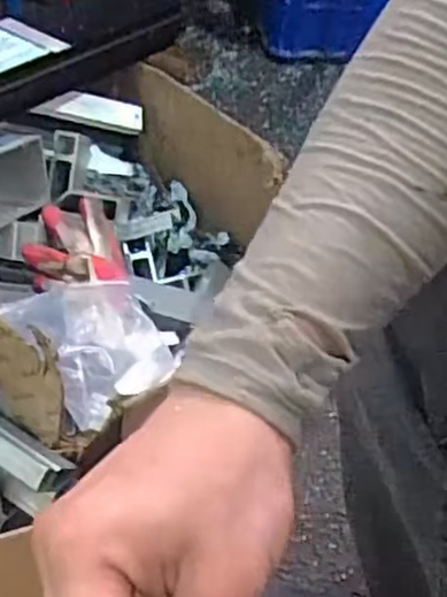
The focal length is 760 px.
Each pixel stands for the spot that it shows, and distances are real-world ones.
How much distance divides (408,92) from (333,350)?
9.7 cm

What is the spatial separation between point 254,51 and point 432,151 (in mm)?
1417

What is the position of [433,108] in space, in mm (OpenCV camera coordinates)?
(73, -64, 300)

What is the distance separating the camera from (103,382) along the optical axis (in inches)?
28.14

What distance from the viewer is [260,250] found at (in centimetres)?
29.9

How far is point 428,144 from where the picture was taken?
0.296m

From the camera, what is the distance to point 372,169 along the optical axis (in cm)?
29.6

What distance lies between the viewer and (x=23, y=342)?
0.639 metres

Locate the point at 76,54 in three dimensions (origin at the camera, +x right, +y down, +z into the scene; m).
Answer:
(-0.172, -0.272, 0.918)

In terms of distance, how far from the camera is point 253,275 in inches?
11.36

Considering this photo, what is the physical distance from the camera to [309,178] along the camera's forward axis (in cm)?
30.4

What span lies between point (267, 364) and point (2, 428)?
48.9 cm

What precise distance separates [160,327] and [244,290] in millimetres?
555

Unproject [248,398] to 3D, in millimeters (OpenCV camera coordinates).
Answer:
(8, 35, 261)

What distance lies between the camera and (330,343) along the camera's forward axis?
0.281 metres

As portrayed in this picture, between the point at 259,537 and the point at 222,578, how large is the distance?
0.060ft

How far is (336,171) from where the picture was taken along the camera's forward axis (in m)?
0.300

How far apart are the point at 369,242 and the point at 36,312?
52.9cm
